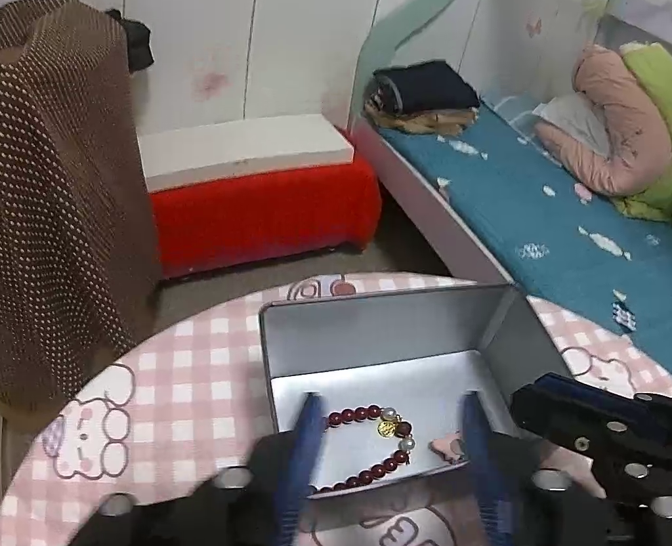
Q1. How far away does the spot at pixel (189, 145) sit from the point where this was shot? (Unit: mm)
A1. 1115 millimetres

Q2. whats closer to the camera the spot at pixel (405, 175) or the spot at pixel (84, 291)
A2. the spot at pixel (84, 291)

Q3. Estimate the camera's range to the spot at pixel (664, 201). (Unit: mm)
A3. 989 millimetres

Q4. depth from camera for the spot at pixel (276, 331)
(Unit: mm)
A4. 201 millimetres

Q5. Work out which of the spot at pixel (273, 155) and the spot at pixel (601, 288) is closer to the camera.
A5. the spot at pixel (601, 288)

Q6. How far from the spot at pixel (601, 288) is the spot at pixel (405, 175)? (Unit: mm)
A6. 616 millimetres

